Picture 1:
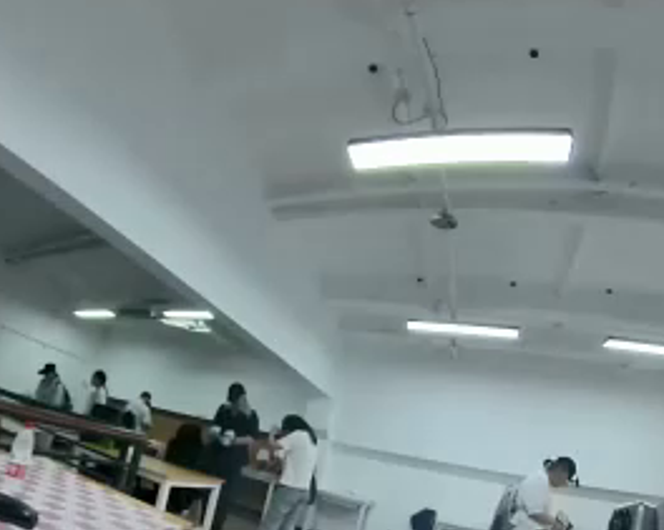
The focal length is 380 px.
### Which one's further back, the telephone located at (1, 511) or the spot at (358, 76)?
spot at (358, 76)

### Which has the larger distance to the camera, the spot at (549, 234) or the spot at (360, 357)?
spot at (360, 357)

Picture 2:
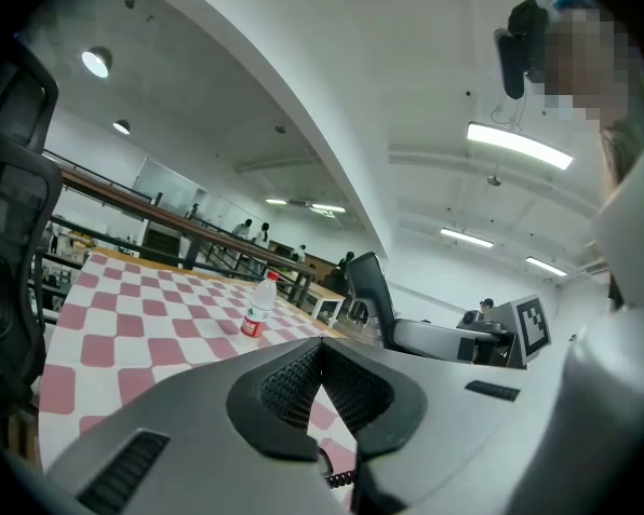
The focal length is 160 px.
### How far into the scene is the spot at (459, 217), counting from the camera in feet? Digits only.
10.3

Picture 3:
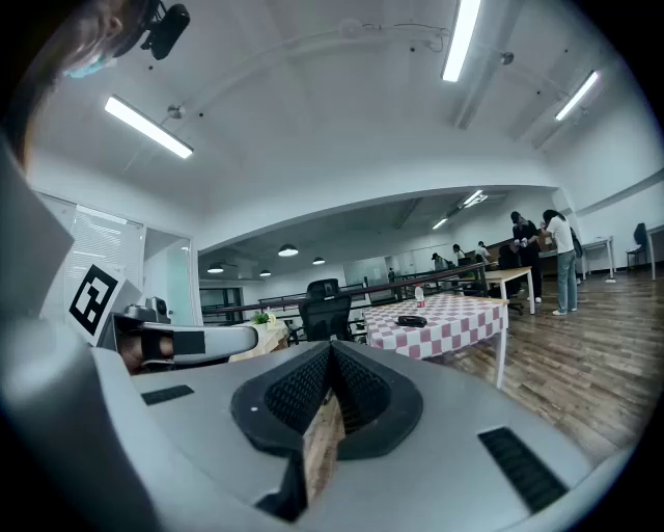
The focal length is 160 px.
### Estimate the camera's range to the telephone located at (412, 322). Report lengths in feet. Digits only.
2.9

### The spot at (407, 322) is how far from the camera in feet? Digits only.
2.9

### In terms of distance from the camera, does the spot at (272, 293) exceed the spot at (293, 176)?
yes

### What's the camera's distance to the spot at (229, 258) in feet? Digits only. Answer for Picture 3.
17.1

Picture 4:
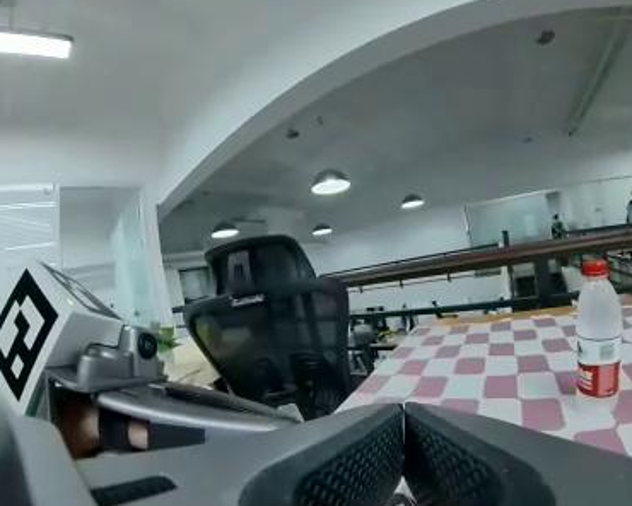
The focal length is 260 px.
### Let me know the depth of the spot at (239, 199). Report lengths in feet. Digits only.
18.6

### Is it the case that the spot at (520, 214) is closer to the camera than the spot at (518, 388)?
no

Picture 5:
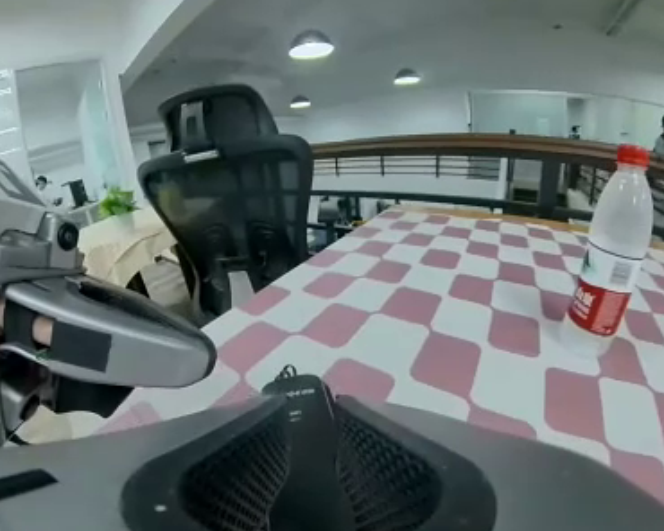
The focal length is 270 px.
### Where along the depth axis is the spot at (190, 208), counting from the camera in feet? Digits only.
2.4

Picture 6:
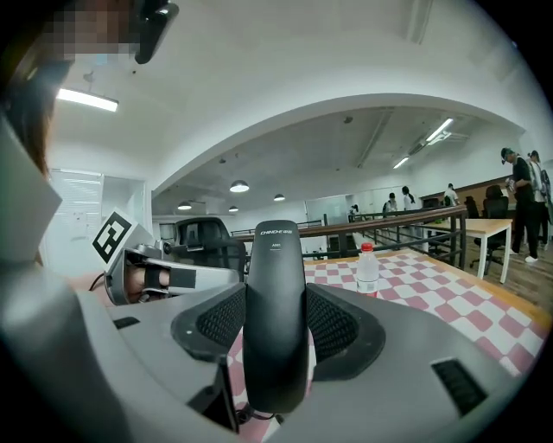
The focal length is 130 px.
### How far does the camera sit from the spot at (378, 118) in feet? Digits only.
7.1

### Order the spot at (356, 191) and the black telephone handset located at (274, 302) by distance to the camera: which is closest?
black telephone handset located at (274, 302)

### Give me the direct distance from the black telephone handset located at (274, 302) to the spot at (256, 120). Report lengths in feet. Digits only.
5.2

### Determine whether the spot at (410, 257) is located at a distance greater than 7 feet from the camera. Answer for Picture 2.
yes

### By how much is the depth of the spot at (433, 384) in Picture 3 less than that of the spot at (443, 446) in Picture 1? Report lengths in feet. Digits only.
15.4

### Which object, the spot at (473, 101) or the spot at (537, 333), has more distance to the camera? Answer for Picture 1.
spot at (537, 333)

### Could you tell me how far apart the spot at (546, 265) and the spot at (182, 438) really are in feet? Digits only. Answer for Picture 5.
1.9

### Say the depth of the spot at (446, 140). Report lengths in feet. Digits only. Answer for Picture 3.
6.1

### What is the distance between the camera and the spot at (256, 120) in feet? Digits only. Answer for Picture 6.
3.9

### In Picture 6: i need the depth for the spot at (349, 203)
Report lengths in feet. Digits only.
16.9

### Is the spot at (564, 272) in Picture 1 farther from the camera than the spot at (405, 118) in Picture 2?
yes

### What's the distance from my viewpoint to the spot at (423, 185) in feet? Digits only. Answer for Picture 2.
9.4

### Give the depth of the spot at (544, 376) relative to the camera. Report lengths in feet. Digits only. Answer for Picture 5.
0.8

